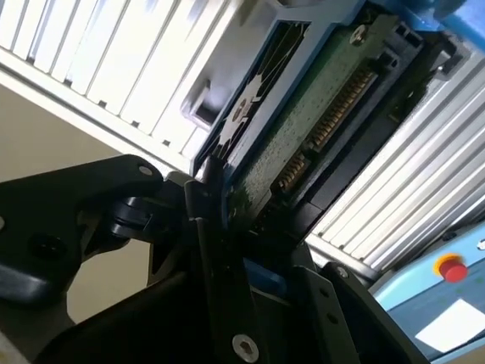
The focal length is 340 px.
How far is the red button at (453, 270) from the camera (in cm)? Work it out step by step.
Actual size: about 3.1 cm
Opposite edges: (444, 261), (462, 279)
Size in the image = sqrt((462 - 444)^2 + (279 - 261)^2) = 25 px
Distance from the camera = focal length * actual size / size in the image = 340 * 3.1 / 25 = 42.2 cm
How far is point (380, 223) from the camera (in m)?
0.443
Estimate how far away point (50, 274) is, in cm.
6.5
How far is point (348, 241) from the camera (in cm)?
46.0
